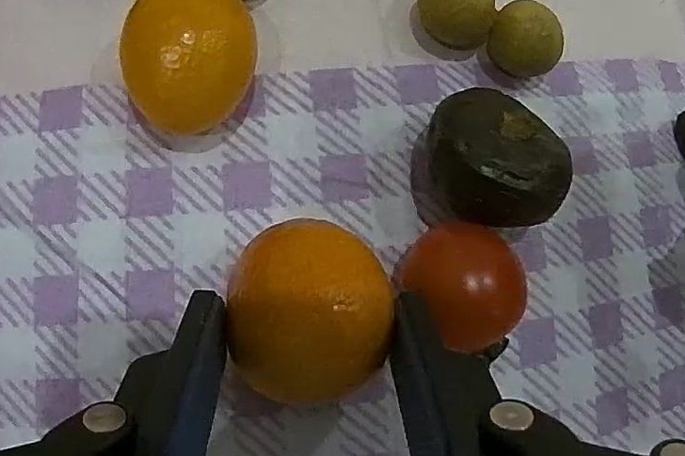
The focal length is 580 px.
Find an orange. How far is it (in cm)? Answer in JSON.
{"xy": [310, 294], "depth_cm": 10.5}
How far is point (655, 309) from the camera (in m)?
0.153
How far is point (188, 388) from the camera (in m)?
0.086
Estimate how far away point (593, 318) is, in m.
0.150
